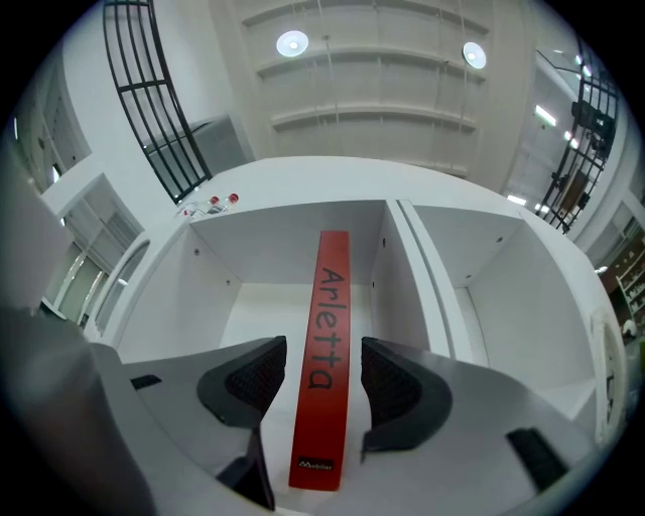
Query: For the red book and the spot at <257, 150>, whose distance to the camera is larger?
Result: The spot at <257, 150>.
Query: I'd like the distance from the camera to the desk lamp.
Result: No desk lamp in view.
